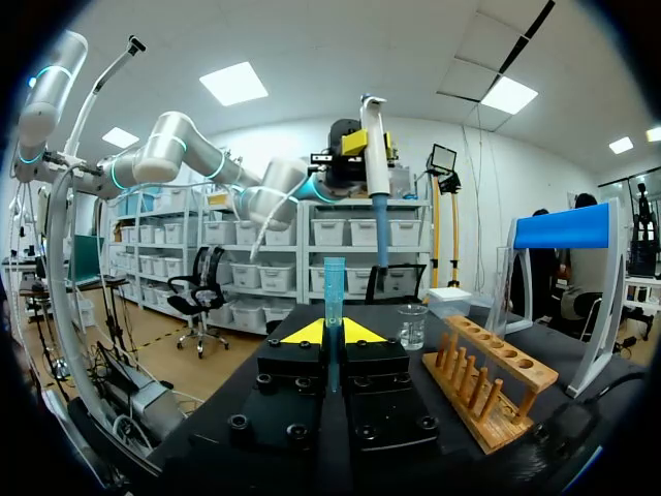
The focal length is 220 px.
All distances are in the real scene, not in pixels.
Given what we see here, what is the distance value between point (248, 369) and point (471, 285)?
2.637 meters

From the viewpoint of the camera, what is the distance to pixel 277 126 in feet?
8.311

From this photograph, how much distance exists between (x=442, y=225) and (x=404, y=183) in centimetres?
65.4

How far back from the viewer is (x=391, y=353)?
0.253 feet

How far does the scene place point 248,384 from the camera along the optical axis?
0.255 metres

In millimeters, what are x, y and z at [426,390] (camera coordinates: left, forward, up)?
(-131, 240, -213)

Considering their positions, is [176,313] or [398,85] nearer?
[398,85]

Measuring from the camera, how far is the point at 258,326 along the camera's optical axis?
193.0 centimetres

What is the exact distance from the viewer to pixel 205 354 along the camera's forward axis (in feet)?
4.822

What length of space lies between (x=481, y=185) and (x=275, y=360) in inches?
118.32

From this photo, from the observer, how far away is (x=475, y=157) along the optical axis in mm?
2281

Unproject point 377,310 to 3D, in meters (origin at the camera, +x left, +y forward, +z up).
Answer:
(-0.138, 0.671, -0.221)

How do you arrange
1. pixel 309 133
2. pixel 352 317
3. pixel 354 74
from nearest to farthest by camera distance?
pixel 352 317, pixel 354 74, pixel 309 133

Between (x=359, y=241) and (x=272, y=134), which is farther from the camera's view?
(x=272, y=134)

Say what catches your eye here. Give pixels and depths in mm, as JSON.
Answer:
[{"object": "pipette", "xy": [374, 155], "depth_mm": 227}]

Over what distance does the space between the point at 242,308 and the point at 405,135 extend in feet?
8.835

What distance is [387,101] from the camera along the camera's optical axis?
6.936ft

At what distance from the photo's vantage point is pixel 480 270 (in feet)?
7.283
